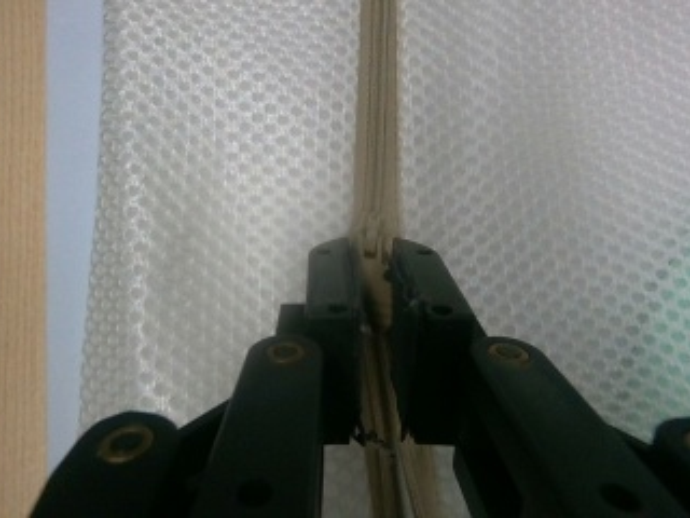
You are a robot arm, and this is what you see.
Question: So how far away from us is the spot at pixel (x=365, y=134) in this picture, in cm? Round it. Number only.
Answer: 11

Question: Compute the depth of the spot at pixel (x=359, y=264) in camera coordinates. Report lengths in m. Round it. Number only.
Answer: 0.10

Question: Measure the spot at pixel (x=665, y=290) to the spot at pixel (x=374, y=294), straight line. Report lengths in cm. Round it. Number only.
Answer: 8

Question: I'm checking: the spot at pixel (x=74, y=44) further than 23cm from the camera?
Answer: no

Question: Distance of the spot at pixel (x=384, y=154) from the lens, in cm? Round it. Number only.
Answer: 11

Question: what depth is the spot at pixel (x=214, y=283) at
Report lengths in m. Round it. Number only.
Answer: 0.12

